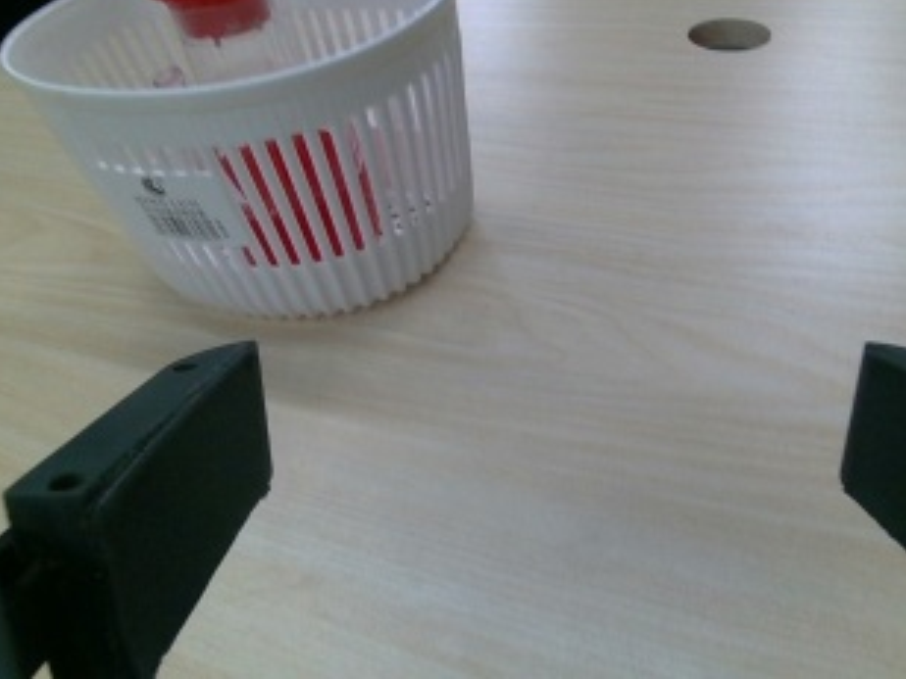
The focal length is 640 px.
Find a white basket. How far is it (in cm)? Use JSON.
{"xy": [283, 177], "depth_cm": 20.2}
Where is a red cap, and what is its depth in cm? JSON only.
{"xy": [210, 7], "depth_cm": 19.8}
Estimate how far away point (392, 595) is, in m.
0.177
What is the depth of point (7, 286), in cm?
29.4
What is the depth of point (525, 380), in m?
0.224
